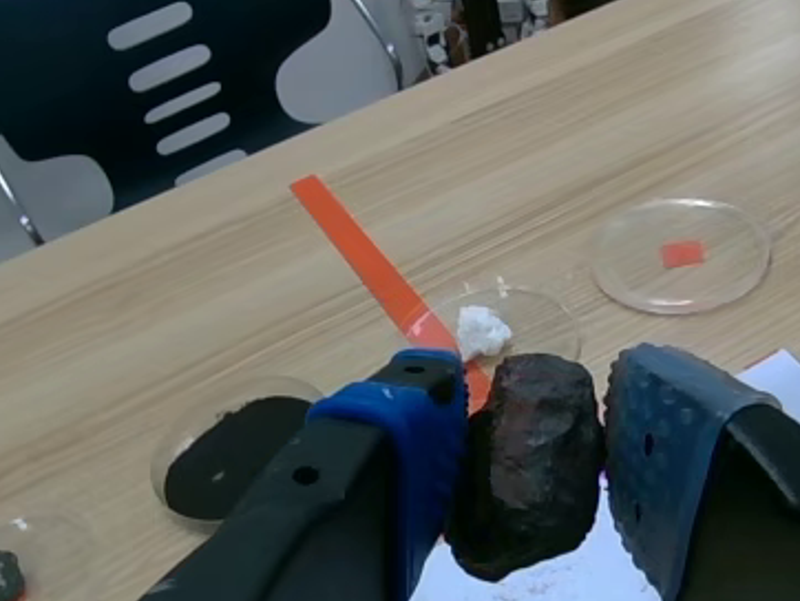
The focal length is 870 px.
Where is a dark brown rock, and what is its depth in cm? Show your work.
Location: (518, 491)
Edge pixels: (466, 456), (597, 484)
Span in pixels = √((597 - 466)² + (484 - 456)²) = 134 px
Real span ≈ 2.2 cm
Depth = focal length × real span / span in pixels = 870 × 2.2 / 134 = 14.3 cm
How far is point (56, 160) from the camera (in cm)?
115.2
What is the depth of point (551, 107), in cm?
58.9
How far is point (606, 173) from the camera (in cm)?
52.0
